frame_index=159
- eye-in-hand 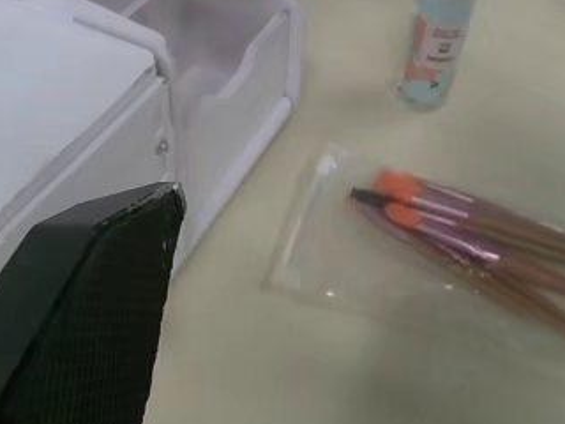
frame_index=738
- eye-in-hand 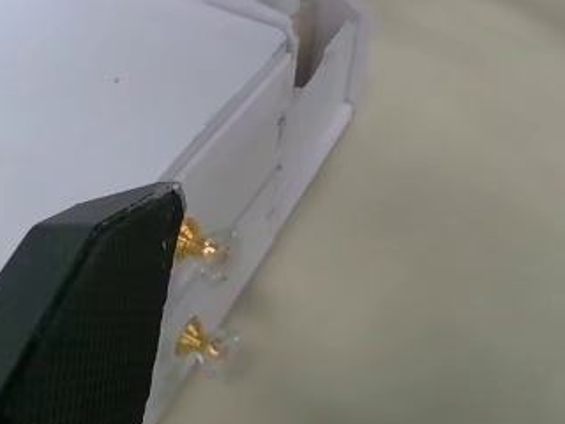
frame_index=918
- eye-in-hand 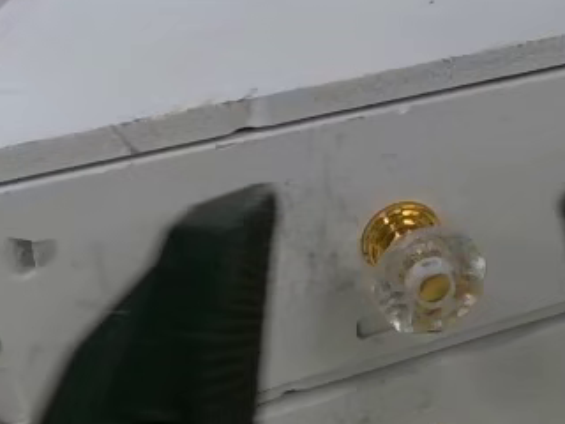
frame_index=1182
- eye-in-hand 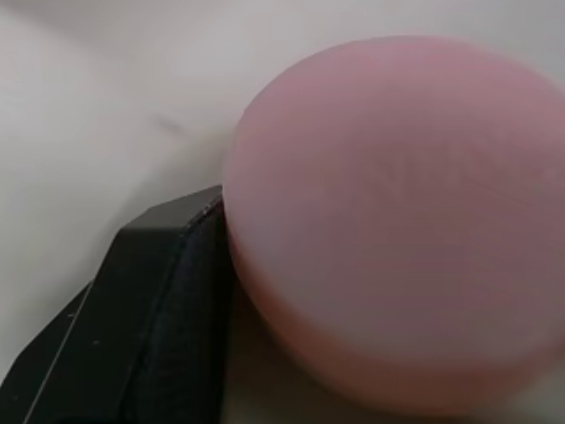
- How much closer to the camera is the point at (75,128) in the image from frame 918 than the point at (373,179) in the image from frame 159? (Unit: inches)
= 9.8
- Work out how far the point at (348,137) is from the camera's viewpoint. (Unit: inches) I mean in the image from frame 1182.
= 3.6
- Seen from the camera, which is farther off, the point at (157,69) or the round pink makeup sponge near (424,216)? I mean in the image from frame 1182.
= point at (157,69)
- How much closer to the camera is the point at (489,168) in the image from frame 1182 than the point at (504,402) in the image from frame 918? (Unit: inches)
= 2.2
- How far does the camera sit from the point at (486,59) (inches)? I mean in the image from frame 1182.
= 3.9
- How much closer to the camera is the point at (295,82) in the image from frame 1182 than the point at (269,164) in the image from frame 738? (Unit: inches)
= 6.5
